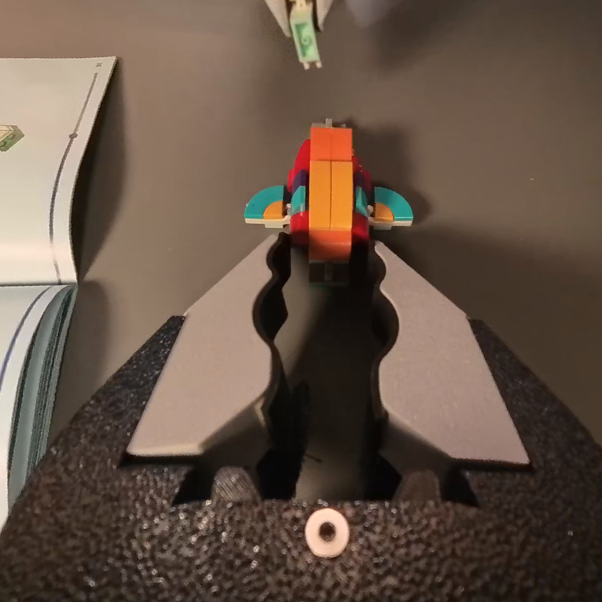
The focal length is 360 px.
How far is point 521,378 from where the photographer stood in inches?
3.00

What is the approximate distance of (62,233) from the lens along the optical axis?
0.147 m

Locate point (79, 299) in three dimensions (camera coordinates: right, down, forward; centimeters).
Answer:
(-8.8, -0.1, 15.2)

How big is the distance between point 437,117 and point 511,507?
0.177 metres

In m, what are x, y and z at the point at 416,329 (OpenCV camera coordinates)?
(0.029, 0.007, 0.089)

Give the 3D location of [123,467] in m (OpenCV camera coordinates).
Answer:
(-0.030, 0.028, 0.065)

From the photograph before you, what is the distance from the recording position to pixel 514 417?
0.225 ft

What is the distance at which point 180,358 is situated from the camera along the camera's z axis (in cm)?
8.5

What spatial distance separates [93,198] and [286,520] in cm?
16.2

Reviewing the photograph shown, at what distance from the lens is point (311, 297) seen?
5.95 inches

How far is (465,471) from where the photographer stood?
0.062m

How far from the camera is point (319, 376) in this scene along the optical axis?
0.142m

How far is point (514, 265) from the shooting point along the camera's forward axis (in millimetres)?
154

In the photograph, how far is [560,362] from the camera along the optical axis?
142mm

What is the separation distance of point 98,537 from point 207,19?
23.5 centimetres
